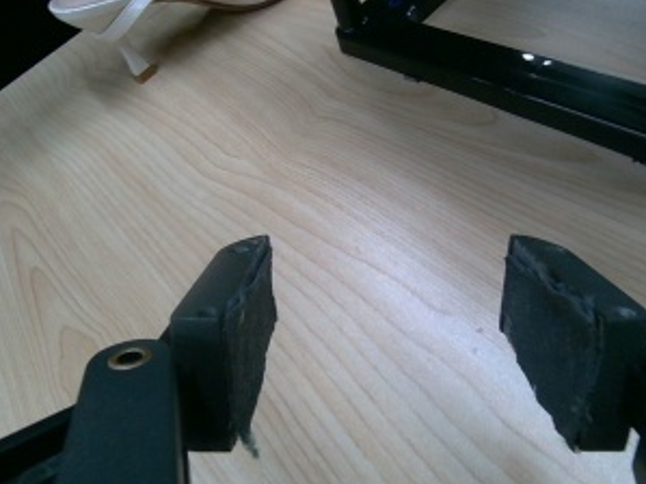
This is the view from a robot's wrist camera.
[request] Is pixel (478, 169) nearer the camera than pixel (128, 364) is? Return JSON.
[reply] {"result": false}
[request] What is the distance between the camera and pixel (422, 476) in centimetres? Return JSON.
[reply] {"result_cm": 15.1}
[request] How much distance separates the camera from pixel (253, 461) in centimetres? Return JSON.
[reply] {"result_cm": 17.4}
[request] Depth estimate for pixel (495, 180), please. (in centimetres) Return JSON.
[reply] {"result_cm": 20.4}
